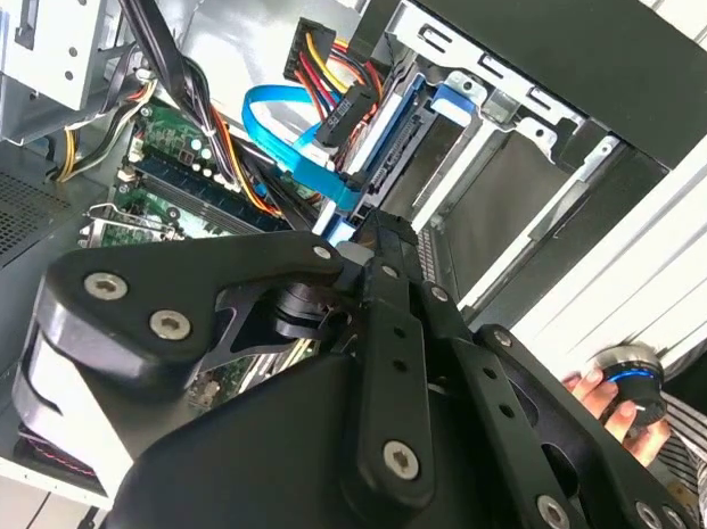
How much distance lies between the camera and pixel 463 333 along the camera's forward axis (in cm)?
11.9

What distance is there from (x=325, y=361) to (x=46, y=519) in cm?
171.8

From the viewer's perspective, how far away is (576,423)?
3.96 inches

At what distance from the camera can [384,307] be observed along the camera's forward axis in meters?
0.102

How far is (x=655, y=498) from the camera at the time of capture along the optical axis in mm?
87

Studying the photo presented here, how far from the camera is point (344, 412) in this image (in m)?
0.078

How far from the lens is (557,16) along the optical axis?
0.147 m

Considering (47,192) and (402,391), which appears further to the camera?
(47,192)

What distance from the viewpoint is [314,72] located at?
0.181 meters

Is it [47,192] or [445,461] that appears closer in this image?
[445,461]

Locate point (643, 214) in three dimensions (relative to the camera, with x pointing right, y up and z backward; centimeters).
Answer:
(23.8, 4.1, -36.5)

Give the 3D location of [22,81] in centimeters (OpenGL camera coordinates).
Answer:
(-13.7, 7.6, -18.5)

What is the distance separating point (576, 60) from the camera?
15.4 cm

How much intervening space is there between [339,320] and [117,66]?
9.15 inches

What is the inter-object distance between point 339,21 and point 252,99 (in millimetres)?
153

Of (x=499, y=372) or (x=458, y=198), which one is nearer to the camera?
(x=499, y=372)

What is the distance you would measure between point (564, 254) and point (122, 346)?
0.590 feet

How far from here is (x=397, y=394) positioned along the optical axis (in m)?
0.078

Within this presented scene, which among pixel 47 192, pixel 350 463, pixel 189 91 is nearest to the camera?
pixel 350 463

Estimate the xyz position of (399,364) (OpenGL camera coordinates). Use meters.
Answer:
(0.009, -0.019, -0.087)

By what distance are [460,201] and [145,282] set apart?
12.30 inches

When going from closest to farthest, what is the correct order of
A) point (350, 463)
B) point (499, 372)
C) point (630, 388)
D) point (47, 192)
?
point (350, 463) → point (499, 372) → point (47, 192) → point (630, 388)

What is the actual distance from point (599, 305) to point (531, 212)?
26.0cm
